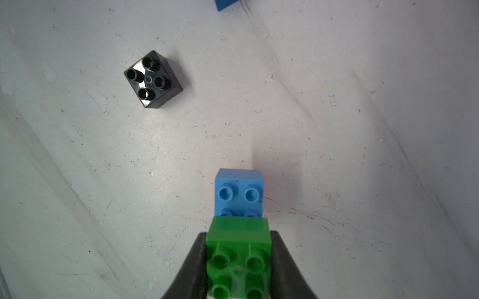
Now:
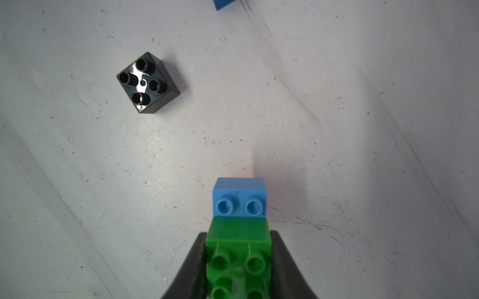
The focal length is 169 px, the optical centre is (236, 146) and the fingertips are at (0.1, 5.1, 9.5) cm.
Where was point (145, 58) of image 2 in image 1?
[151, 56]
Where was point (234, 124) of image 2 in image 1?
[234, 119]
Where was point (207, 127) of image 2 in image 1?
[208, 122]
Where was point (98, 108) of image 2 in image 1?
[105, 102]
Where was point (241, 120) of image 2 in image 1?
[240, 116]
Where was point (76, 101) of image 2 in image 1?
[84, 95]
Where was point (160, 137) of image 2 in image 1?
[164, 130]
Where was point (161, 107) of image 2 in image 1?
[165, 102]
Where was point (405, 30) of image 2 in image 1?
[394, 33]
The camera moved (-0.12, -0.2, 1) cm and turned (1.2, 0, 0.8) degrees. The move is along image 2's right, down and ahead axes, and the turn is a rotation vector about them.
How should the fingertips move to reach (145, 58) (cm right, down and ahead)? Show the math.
Same point in image 1: (151, 56)
Lens distortion: small
Without the rotation = (151, 56) rotated by (-1.2, 0, -0.8) degrees = (151, 62)
Shift in x = 151 - 145 = 6 px, too small to triangulate
Depth ~ 12.5 cm
Right of the camera ~ -6.8 cm
Down from the camera ~ -6.1 cm
Offset = (right, down, depth) - fingertips = (-6.8, -6.1, 12.5) - (0.1, 5.1, 9.5) = (-6.9, -11.2, 3.0) cm
Is that point where the fingertips would close? no
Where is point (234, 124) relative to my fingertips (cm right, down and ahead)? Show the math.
Same point in image 1: (234, 119)
Lens distortion: small
Without the rotation = (234, 119) rotated by (-1.2, 0, -0.8) degrees = (234, 123)
Shift in y = 123 - 124 = -1 px, too small to triangulate
Depth ~ 14.8 cm
Right of the camera = (x - centre x) * depth / focal length = (234 - 236) * 14.8 / 169 = -0.2 cm
Down from the camera = (y - centre y) * depth / focal length = (124 - 146) * 14.8 / 169 = -1.9 cm
Offset = (right, down, depth) - fingertips = (-0.2, -1.9, 14.8) - (0.1, 5.1, 9.5) = (-0.3, -7.0, 5.3) cm
Is that point where the fingertips would close? no
